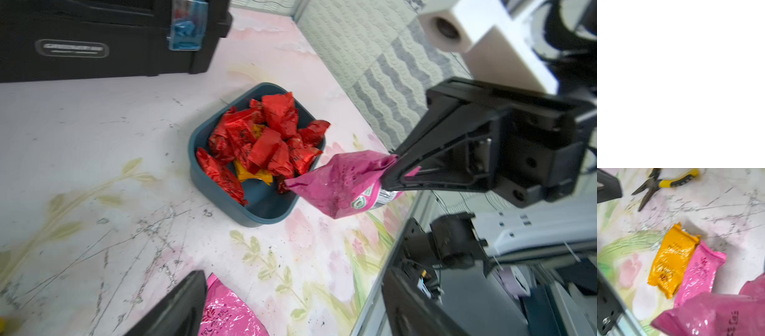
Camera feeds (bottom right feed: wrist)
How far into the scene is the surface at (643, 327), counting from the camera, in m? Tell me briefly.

Measured from the camera, the surface at (643, 327) is 0.401 metres away.

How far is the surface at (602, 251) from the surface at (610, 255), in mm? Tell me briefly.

Going straight from the surface at (602, 251) to the surface at (610, 255) covers 33 millimetres.

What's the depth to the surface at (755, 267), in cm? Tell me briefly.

The estimated depth of the surface at (755, 267) from the camera is 29.6 centimetres.

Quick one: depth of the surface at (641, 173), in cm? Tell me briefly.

Seen from the camera, the surface at (641, 173) lies at a depth of 46.2 centimetres.

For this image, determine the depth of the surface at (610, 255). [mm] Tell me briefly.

The surface at (610, 255) appears at a camera distance of 481 millimetres.

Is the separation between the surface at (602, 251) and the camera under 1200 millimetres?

yes

